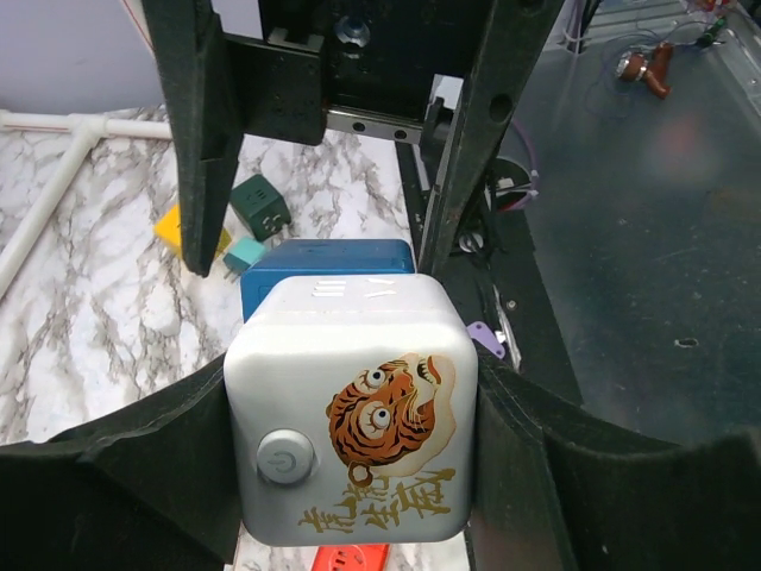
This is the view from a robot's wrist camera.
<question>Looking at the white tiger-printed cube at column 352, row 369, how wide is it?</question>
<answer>5.4 centimetres</answer>
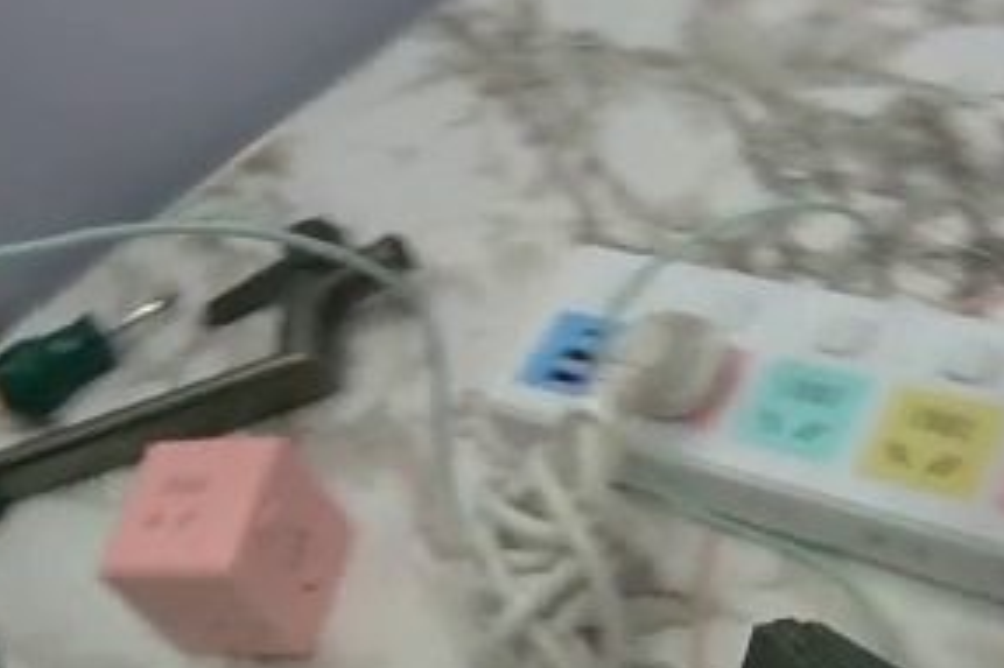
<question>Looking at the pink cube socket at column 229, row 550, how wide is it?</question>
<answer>8.1 centimetres</answer>
